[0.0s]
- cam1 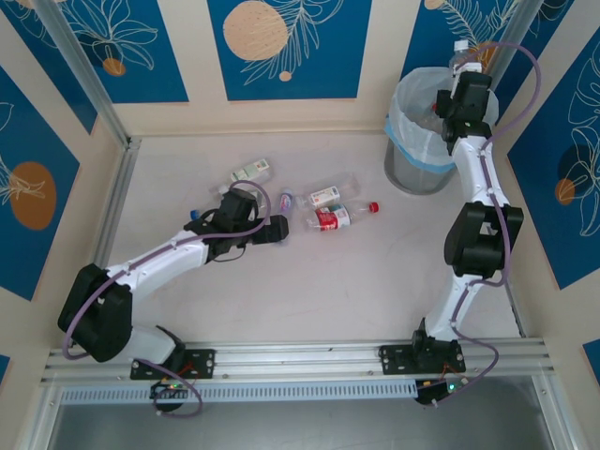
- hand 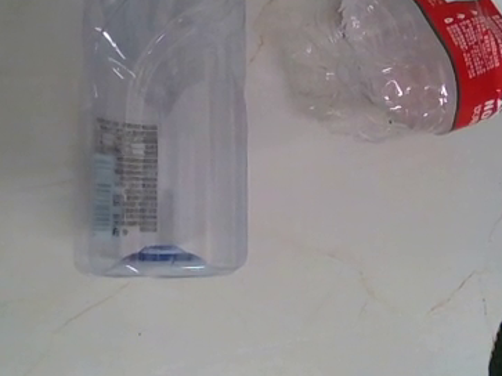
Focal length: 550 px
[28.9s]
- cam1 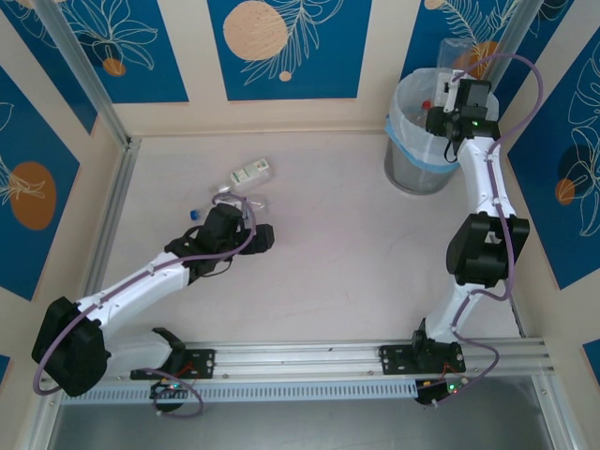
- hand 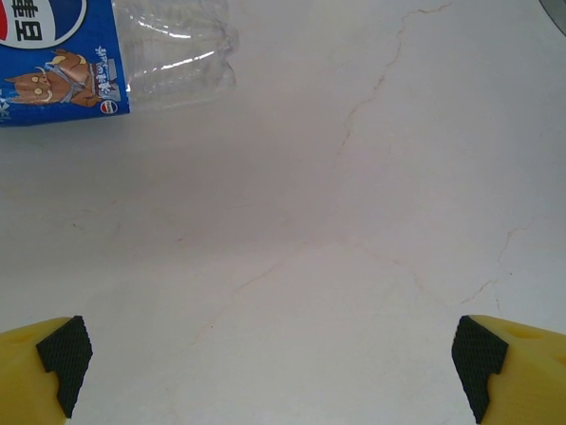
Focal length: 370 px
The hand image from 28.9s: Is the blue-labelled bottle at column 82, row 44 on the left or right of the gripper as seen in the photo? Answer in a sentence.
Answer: Horizontally, the blue-labelled bottle at column 82, row 44 is offset from the gripper to the left.
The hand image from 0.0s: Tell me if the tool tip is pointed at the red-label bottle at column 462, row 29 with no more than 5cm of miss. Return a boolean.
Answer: False
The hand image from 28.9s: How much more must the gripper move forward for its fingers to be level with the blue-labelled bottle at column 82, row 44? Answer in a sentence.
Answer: The blue-labelled bottle at column 82, row 44 lies ahead of the gripper tips, along the gripper axis, by 12.1cm.
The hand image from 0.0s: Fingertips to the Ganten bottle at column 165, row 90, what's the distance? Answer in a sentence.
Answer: The Euclidean distance from the gripper fingertips to the Ganten bottle at column 165, row 90 is 9.1cm.
